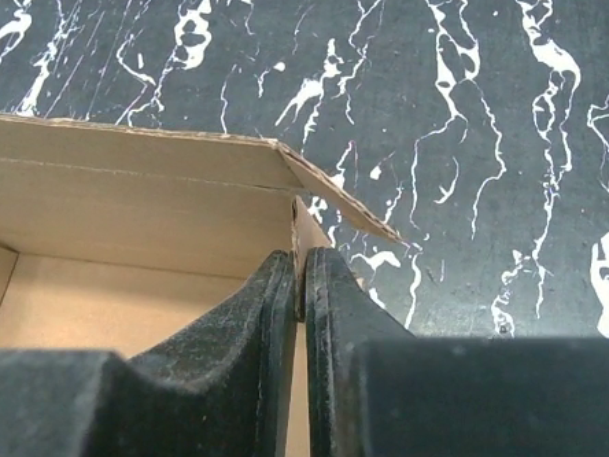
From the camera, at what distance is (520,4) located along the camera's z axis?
0.30 m

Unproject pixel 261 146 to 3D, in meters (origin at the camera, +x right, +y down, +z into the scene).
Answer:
(-0.011, -0.022, 0.141)

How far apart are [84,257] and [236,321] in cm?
23.8

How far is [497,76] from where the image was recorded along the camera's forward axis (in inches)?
11.60

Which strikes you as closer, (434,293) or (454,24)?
(434,293)

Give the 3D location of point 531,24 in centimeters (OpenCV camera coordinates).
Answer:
(13.2, -11.9, 30.0)

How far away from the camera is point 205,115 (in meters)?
0.32

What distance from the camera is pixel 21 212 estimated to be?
0.23 m

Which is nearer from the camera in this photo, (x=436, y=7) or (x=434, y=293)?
(x=434, y=293)

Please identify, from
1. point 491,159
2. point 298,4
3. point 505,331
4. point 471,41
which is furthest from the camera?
point 298,4

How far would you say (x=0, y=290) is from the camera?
1.009ft

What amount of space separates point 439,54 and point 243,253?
0.17 metres

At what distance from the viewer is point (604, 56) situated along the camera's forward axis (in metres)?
0.29

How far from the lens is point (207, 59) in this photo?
33.0cm

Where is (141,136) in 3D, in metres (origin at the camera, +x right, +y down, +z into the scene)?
(-0.044, -0.025, 0.146)

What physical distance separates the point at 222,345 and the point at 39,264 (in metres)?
0.27

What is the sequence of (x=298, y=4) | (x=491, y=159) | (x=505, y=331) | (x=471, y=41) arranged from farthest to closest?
(x=298, y=4) → (x=471, y=41) → (x=491, y=159) → (x=505, y=331)

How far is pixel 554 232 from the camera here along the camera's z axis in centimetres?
26.5

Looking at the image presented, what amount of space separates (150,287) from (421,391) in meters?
0.28

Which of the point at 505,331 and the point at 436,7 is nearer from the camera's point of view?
the point at 505,331

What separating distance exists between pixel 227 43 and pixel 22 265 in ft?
0.58

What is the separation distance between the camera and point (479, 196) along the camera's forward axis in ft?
0.91

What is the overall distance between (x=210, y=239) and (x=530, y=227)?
15.8 centimetres
